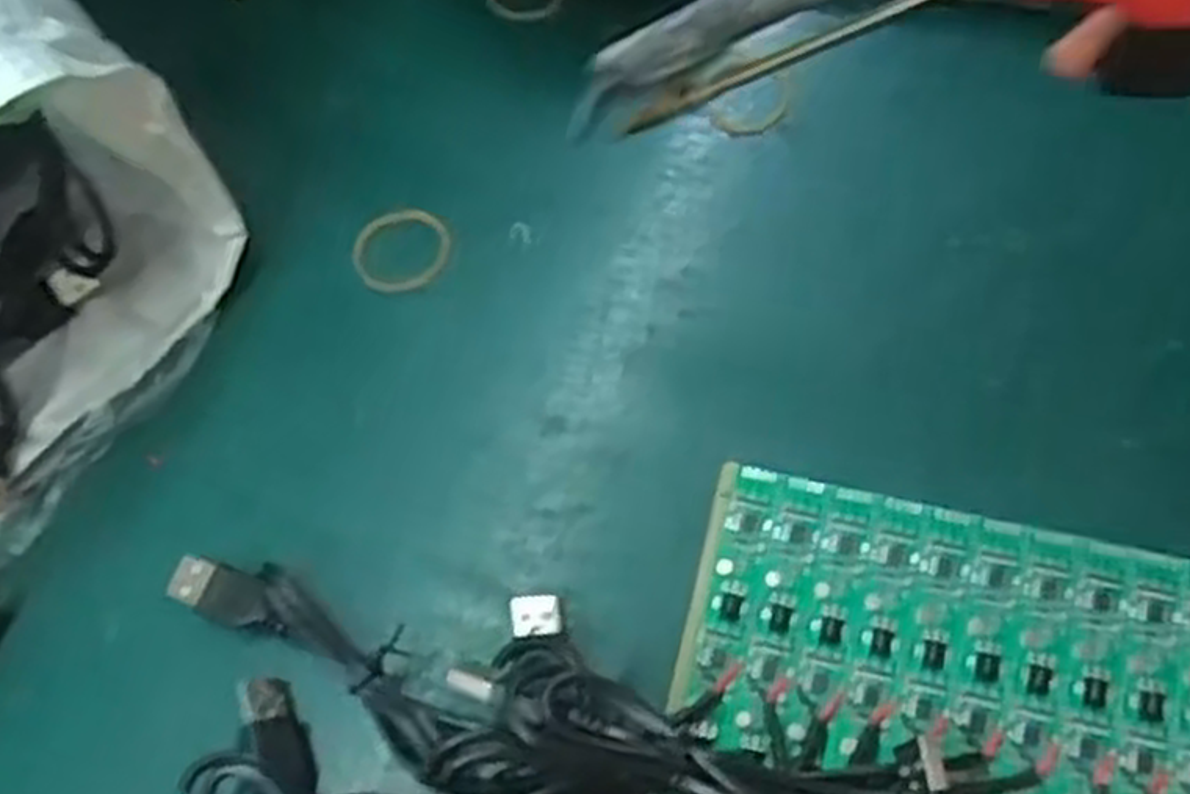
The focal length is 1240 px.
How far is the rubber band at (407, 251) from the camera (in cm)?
39.7
